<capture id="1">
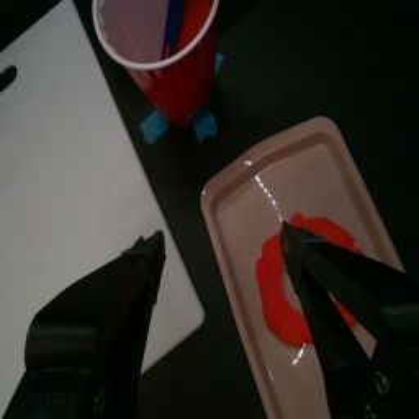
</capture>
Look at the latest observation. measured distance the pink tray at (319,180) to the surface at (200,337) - 168 millimetres
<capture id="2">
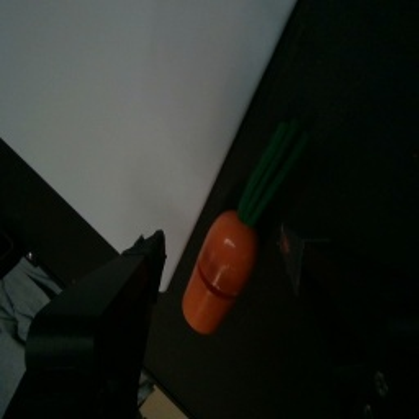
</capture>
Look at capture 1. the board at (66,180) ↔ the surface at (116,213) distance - 74 millimetres
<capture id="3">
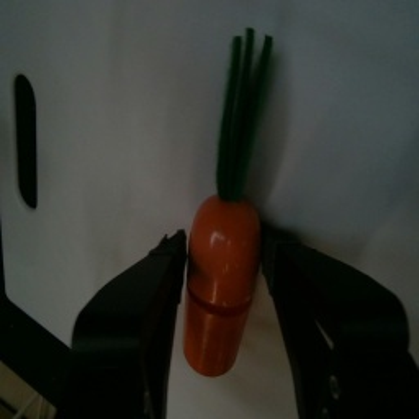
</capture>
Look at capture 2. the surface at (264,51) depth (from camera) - 159 millimetres
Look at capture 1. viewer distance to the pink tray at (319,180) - 261 millimetres
